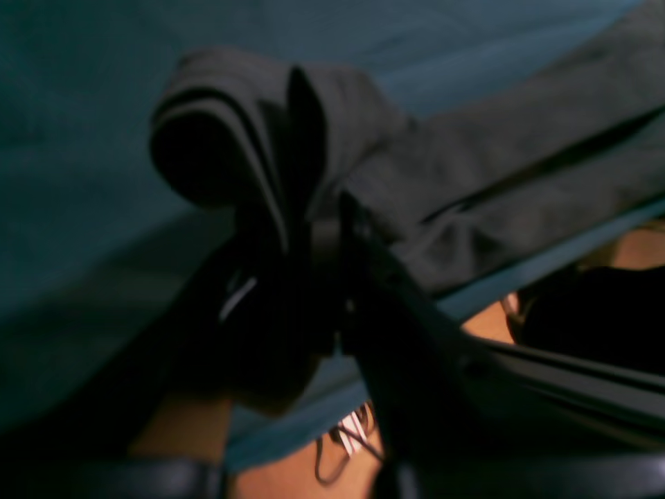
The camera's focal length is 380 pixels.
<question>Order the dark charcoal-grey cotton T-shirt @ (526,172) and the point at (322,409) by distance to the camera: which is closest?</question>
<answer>The point at (322,409).</answer>
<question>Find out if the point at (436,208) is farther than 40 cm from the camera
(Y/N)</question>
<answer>N.</answer>
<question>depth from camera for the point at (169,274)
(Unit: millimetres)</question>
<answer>~192 mm.</answer>
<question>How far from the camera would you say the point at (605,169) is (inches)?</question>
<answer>~12 in.</answer>
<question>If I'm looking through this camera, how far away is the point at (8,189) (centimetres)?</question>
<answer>~17 cm.</answer>
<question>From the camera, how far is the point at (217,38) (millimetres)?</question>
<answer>~203 mm.</answer>
